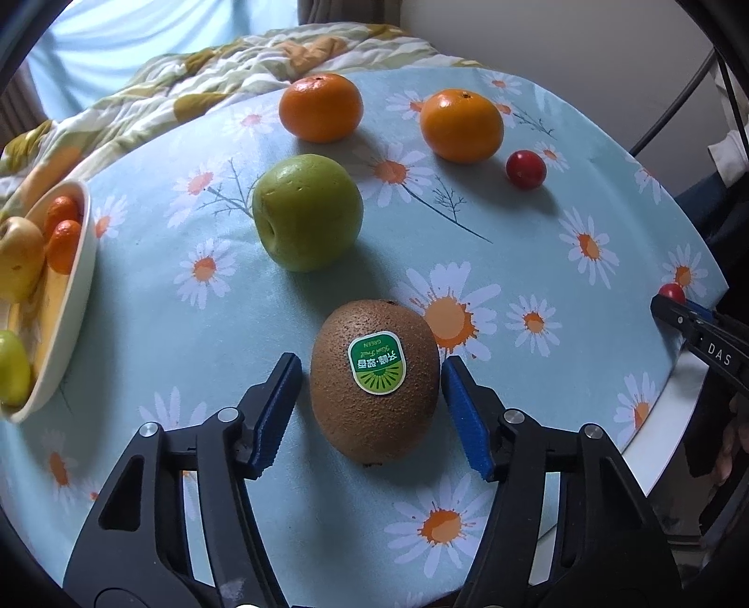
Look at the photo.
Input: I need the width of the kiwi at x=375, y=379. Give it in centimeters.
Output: 4.6 centimeters
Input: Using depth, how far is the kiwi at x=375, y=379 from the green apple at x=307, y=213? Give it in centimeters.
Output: 6.6 centimeters
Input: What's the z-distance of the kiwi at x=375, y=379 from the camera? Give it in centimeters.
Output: 9.0 centimeters
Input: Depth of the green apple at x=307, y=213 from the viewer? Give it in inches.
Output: 4.2 inches
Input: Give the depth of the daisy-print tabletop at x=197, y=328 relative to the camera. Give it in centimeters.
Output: 12.6 centimeters
